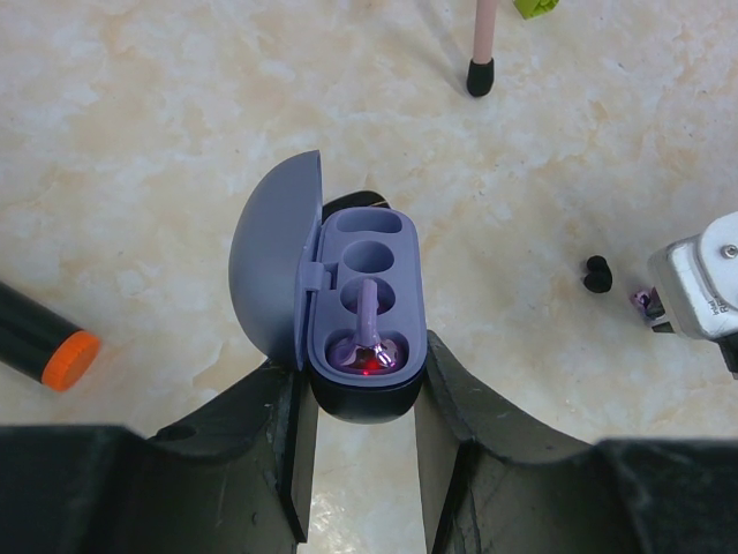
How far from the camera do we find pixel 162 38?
0.340m

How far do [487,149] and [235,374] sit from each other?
9.45 inches

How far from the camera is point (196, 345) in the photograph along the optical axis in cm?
29.1

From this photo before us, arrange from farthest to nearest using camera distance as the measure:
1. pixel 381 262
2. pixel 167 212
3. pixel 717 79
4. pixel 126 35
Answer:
1. pixel 717 79
2. pixel 126 35
3. pixel 167 212
4. pixel 381 262

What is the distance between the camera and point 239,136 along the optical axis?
333mm

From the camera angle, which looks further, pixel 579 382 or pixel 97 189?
pixel 579 382

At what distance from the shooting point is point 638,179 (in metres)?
0.396

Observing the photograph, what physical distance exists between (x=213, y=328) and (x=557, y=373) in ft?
0.740

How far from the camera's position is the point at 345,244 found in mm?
131

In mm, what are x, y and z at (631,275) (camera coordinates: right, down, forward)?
(195, -1, 370)

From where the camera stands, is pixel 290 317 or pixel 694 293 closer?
pixel 290 317

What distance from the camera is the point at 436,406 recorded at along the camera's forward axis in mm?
90

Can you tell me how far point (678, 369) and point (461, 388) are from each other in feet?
1.095

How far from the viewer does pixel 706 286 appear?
19.7cm

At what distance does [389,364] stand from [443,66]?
337mm

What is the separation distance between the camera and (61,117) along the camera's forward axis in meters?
0.310

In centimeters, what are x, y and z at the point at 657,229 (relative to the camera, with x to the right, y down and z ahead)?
(22.4, -3.7, 38.7)

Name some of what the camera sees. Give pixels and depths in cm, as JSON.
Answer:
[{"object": "pale purple charging case", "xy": [364, 278], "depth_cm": 12.2}]
